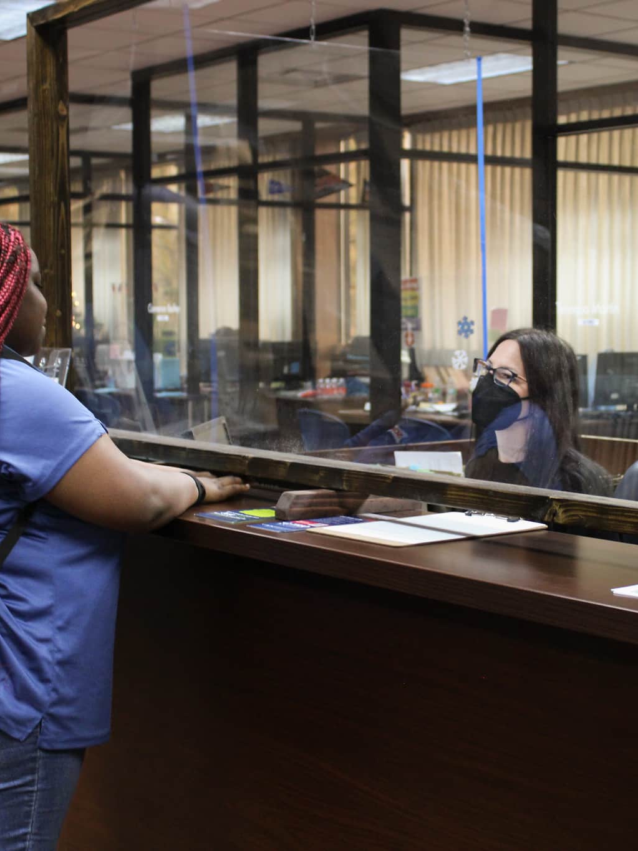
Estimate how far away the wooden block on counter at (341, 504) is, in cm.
230.5
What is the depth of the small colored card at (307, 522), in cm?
215.0
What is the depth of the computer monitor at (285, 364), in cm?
562.5
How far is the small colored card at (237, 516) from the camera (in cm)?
224.2
